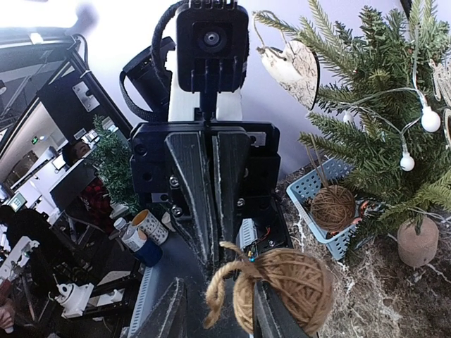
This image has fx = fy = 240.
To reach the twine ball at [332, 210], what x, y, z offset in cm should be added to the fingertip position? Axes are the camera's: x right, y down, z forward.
(12.3, -0.7, 14.6)
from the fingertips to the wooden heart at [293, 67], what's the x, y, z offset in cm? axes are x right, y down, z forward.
(7.1, -15.1, 11.8)
